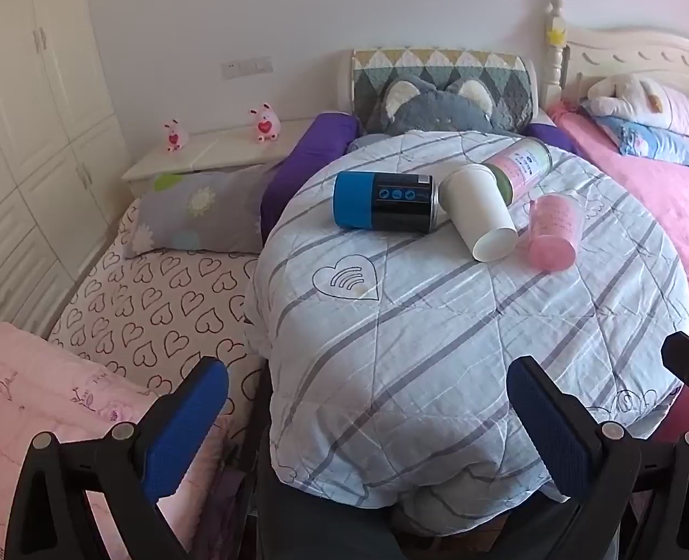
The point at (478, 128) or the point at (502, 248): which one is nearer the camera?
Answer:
Between the point at (478, 128) and the point at (502, 248), the one closer to the camera is the point at (502, 248).
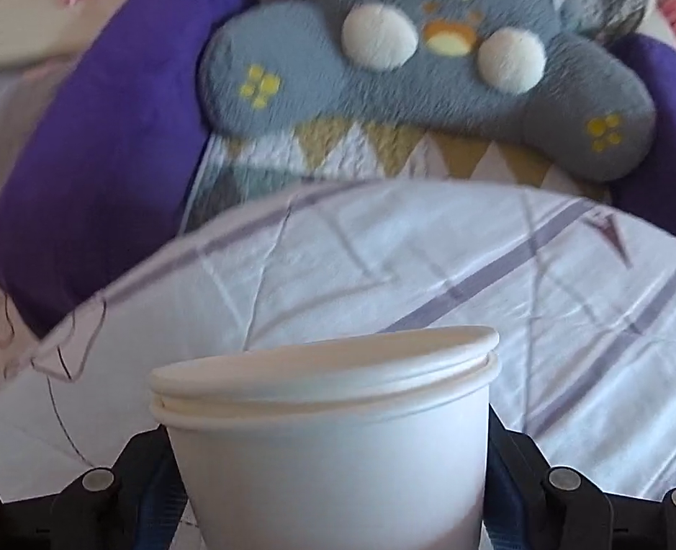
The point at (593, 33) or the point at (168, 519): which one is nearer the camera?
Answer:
Between the point at (593, 33) and the point at (168, 519), the one closer to the camera is the point at (168, 519).
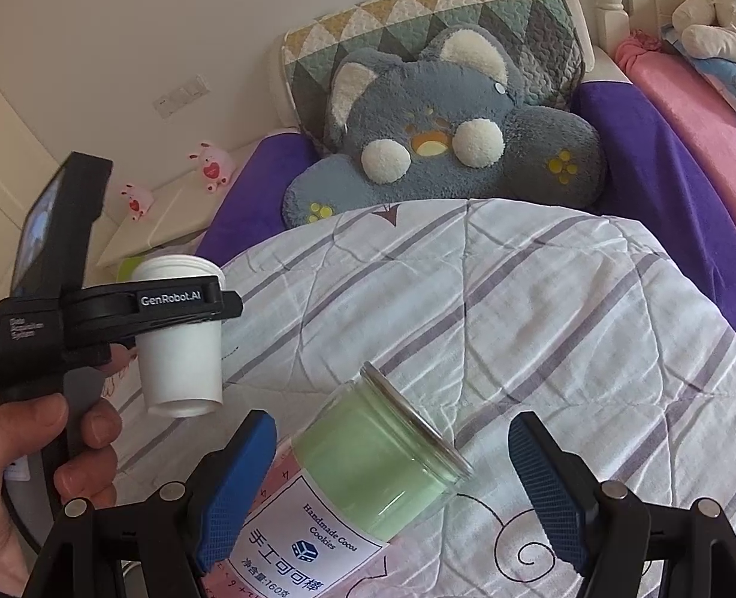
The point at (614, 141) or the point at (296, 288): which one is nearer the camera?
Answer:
Between the point at (614, 141) and the point at (296, 288), the one closer to the camera is the point at (296, 288).
